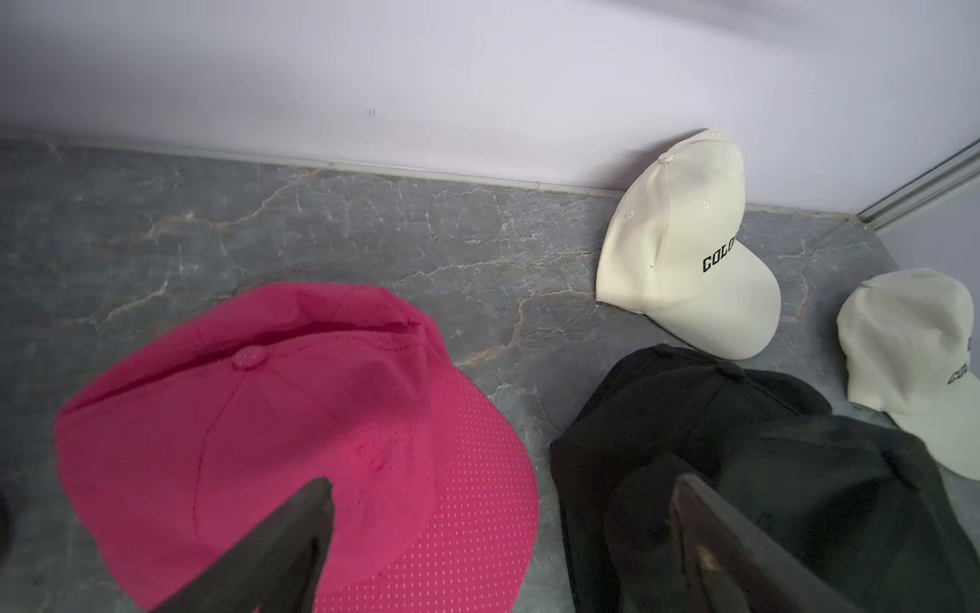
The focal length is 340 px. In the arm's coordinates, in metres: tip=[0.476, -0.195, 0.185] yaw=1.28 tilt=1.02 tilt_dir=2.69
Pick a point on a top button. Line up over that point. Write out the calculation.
Top button: at (249, 356)
Going straight down, the gripper lands at: (435, 508)
Offset right in the picture ≈ -0.114 m
Offset up in the picture ≈ 0.068 m
Picture right, in the arm's axes = (cos(yaw), sin(yaw)) = (cos(1.28), sin(1.28)) = (0.287, 0.958)
Picture up, in the arm's axes = (-sin(yaw), cos(yaw)) = (-0.958, 0.287)
Move = offset right × picture right + offset up × picture up = -0.114 × (0.287, 0.958) + 0.068 × (-0.958, 0.287) = (-0.098, -0.090) m
New position = tip + move = (0.476, -0.195) + (-0.098, -0.090) = (0.378, -0.285) m
Distance to move = √((-0.098)² + (-0.090)²) = 0.133 m
Lined up before moving (within 0.02 m)? 0.133 ≥ 0.02, so no
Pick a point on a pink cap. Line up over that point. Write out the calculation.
Pink cap: at (308, 381)
Going straight down, the gripper lands at: (435, 508)
Offset right in the picture ≈ -0.082 m
Offset up in the picture ≈ 0.058 m
Picture right, in the arm's axes = (cos(yaw), sin(yaw)) = (cos(1.28), sin(1.28)) = (0.287, 0.958)
Picture up, in the arm's axes = (-sin(yaw), cos(yaw)) = (-0.958, 0.287)
Move = offset right × picture right + offset up × picture up = -0.082 × (0.287, 0.958) + 0.058 × (-0.958, 0.287) = (-0.079, -0.062) m
New position = tip + move = (0.476, -0.195) + (-0.079, -0.062) = (0.397, -0.257) m
Distance to move = √((-0.079)² + (-0.062)²) = 0.100 m
Lined up before moving (within 0.02 m)? 0.100 ≥ 0.02, so no
